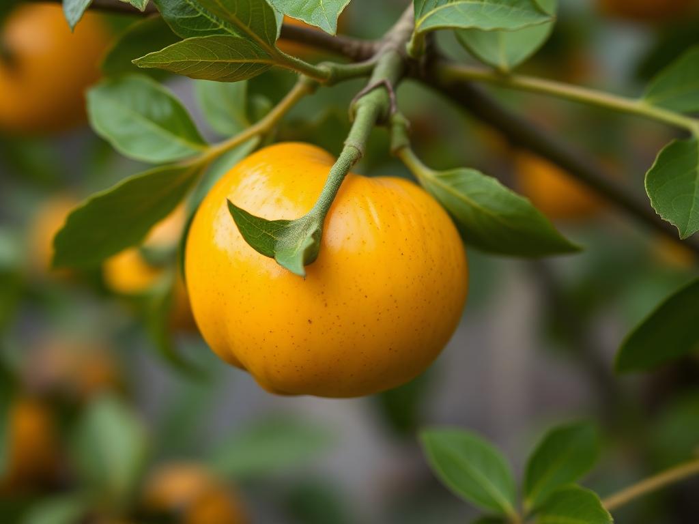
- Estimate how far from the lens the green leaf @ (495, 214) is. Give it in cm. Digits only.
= 32.2
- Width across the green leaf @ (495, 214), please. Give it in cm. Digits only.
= 1.8
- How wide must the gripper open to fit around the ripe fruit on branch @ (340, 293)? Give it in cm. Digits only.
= 7.2
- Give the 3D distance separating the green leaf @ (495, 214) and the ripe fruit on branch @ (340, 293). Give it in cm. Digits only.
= 5.6
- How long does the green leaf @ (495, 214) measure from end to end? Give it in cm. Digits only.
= 4.7
